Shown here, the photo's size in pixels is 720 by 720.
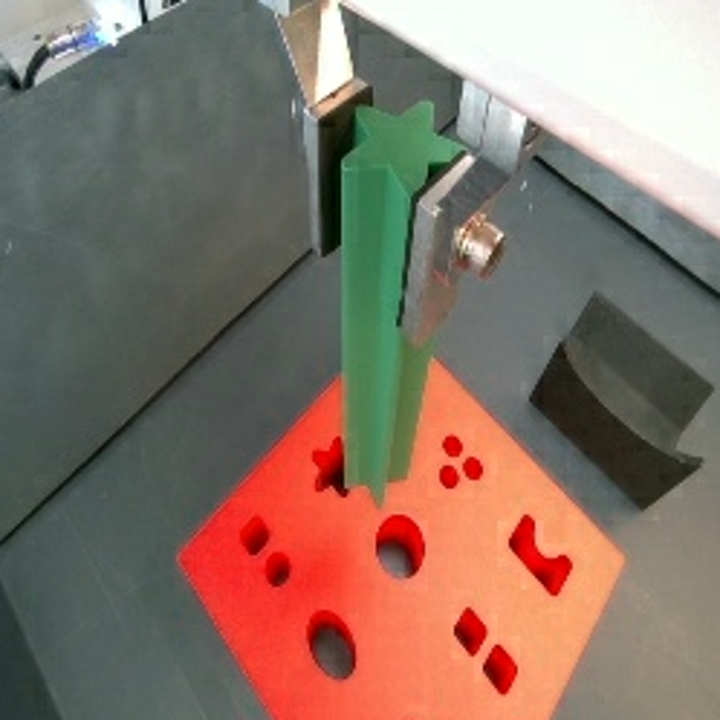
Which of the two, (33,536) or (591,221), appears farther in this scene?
(591,221)

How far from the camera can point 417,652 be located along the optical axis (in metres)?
0.30

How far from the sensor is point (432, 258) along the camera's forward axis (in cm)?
12.1

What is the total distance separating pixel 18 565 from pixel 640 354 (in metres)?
0.56

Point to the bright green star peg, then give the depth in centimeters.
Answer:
(383, 307), 15.8 centimeters

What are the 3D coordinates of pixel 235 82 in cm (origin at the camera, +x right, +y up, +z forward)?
(-12.0, 20.1, 43.3)

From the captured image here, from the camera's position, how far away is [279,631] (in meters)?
0.30

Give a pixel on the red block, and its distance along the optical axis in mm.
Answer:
(279, 582), 341 mm

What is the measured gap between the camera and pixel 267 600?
30.7 centimetres

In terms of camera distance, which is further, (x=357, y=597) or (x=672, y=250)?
(x=672, y=250)

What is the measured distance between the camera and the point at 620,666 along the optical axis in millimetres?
348

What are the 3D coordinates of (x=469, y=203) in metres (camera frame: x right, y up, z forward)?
(0.027, 0.028, 0.110)

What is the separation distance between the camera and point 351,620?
0.30m

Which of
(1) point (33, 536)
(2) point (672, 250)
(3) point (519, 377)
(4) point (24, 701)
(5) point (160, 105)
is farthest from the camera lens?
(2) point (672, 250)

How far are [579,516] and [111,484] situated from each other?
0.38 meters

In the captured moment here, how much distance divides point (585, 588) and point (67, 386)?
1.386 feet

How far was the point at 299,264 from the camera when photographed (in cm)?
49.5

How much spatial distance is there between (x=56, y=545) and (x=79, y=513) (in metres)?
0.02

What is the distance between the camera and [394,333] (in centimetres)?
15.7
